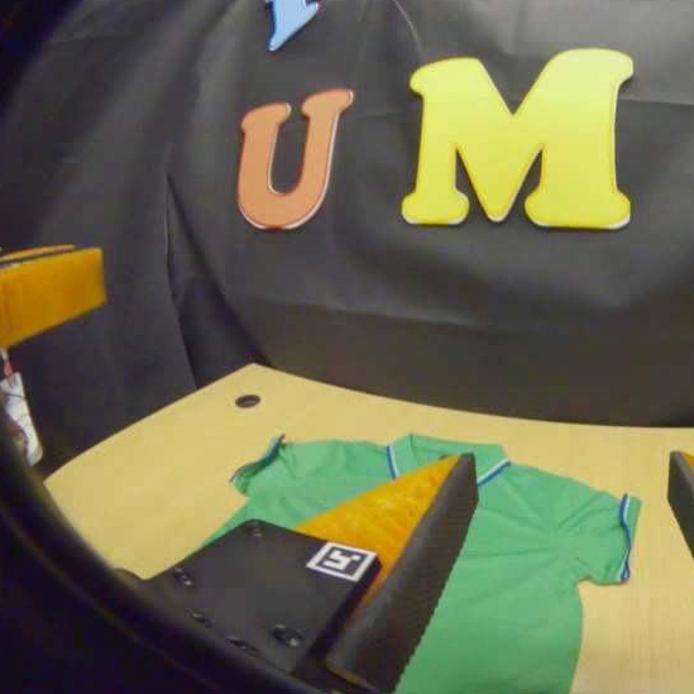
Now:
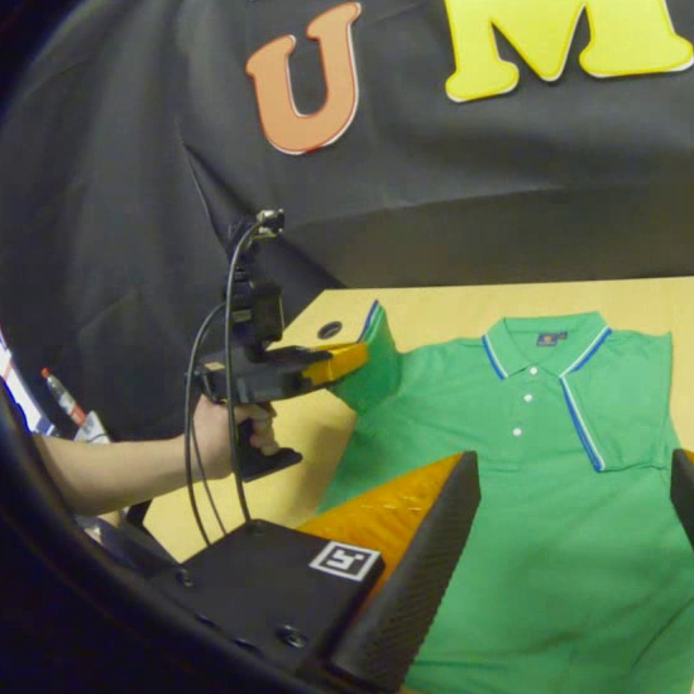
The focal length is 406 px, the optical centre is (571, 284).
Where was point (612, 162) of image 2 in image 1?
[536, 308]
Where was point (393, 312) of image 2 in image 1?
[310, 403]
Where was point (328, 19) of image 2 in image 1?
[322, 100]
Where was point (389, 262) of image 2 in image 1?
[318, 357]
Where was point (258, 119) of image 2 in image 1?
[236, 180]
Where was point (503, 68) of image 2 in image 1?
[456, 199]
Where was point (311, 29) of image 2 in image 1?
[306, 105]
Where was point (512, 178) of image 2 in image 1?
[442, 307]
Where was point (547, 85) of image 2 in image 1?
[492, 224]
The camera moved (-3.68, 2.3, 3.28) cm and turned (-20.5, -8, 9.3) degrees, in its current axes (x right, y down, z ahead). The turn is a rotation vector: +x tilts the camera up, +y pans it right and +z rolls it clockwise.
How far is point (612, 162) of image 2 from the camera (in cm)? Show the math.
Same point in image 1: (536, 308)
Lens distortion: too large to triangulate
Depth ~ 54.3 cm
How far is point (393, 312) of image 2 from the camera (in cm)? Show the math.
Same point in image 1: (310, 403)
Lens distortion: too large to triangulate
Depth ~ 67.5 cm
